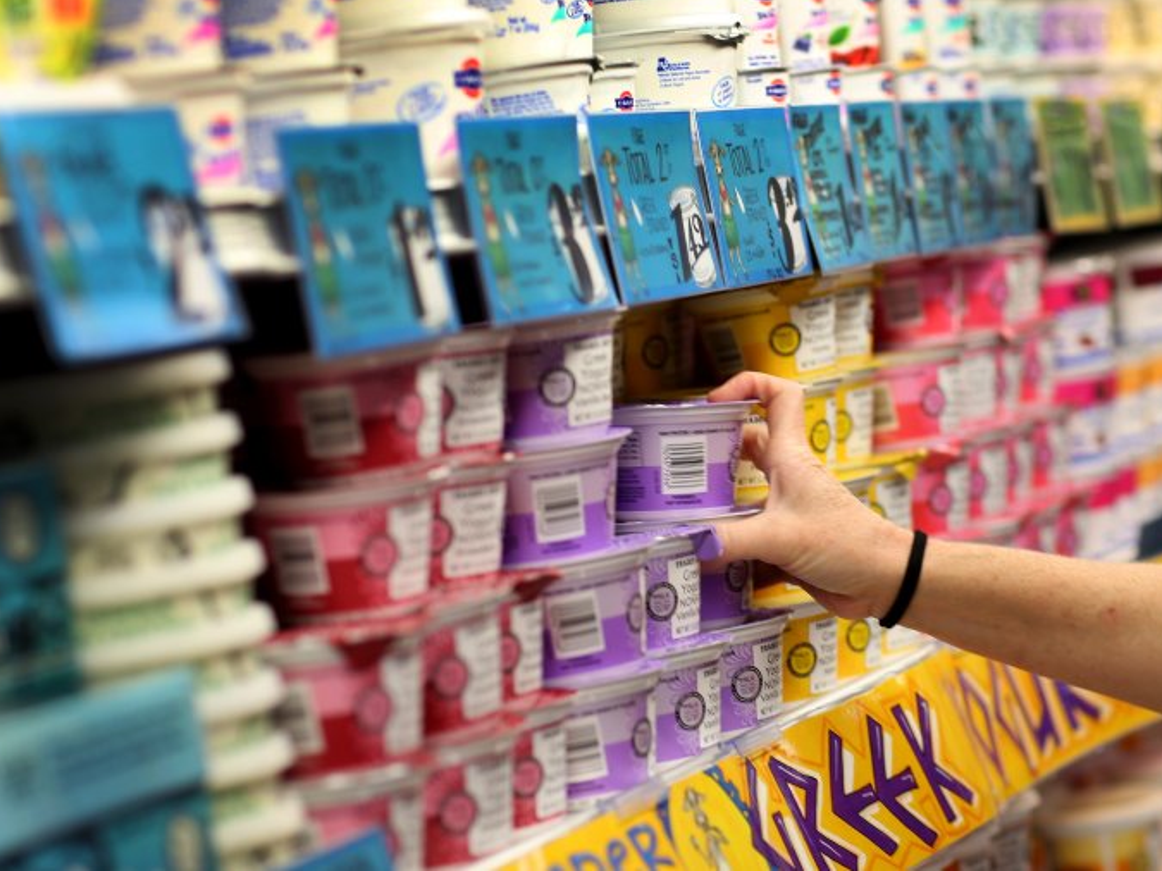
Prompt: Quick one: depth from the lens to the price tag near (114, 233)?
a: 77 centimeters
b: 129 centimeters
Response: b: 129 centimeters

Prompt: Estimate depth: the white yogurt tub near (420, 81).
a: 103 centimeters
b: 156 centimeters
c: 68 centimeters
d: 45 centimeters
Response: b: 156 centimeters

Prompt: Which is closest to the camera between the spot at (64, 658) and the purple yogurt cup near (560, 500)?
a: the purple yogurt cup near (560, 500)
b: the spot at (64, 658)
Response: b: the spot at (64, 658)

